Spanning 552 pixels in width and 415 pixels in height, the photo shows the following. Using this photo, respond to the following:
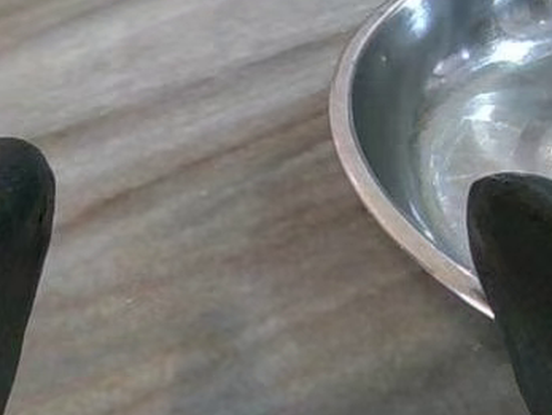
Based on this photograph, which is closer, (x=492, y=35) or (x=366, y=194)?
(x=366, y=194)

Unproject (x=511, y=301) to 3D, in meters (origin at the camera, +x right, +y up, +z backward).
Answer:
(0.033, -0.013, -0.095)

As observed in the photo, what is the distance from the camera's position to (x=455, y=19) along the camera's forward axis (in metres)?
0.187

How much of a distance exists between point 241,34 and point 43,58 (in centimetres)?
8.4

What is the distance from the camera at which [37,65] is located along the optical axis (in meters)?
0.254

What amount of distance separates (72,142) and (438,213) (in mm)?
120

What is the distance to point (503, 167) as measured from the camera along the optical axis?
16.5 cm

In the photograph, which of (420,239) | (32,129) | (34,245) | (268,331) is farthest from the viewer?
(32,129)

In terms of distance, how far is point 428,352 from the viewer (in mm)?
137

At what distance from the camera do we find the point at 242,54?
0.232 metres

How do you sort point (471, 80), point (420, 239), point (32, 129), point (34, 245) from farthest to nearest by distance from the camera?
point (32, 129) > point (471, 80) > point (420, 239) > point (34, 245)

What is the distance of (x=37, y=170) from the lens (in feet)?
0.293

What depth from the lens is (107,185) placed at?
19.0 cm

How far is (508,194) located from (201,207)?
9.7 cm

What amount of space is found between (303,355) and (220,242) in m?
0.040

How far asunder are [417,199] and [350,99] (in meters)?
0.029

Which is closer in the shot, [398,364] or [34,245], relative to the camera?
[34,245]

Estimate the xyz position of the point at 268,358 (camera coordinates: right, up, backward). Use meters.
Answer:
(-0.002, -0.032, -0.141)

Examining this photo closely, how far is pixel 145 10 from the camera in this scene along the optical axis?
0.897 feet

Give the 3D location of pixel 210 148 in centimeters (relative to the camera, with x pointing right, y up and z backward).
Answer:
(-2.0, 1.8, -19.5)

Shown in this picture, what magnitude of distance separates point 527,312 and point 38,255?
69 millimetres

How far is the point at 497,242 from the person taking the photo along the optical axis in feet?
0.323

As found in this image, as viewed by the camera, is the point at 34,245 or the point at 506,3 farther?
the point at 506,3
